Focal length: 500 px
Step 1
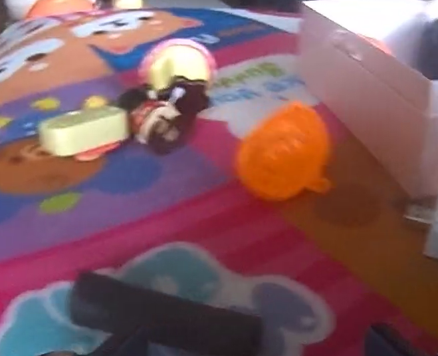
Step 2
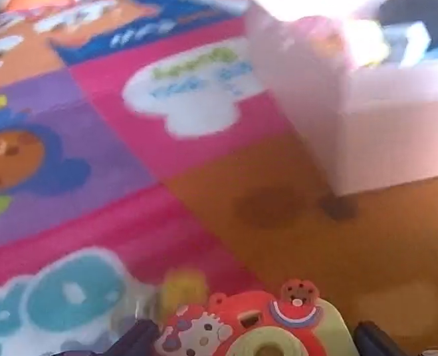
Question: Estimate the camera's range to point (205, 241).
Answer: 23.0 cm.

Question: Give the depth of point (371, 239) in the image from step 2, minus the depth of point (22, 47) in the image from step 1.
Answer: -29.1 cm.

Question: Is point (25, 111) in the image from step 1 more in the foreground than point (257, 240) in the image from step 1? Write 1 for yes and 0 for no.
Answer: 0

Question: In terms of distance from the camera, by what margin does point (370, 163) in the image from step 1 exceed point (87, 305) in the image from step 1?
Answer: 10.0 cm.

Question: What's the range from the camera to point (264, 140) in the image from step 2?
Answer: 30.1 cm.

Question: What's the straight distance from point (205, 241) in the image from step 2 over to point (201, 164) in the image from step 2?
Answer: 6.7 cm.

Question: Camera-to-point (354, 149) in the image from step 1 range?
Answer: 30.5 cm.

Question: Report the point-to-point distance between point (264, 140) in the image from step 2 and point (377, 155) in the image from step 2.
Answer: 8.4 cm.

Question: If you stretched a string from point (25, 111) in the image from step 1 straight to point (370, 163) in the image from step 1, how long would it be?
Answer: 25.5 cm.

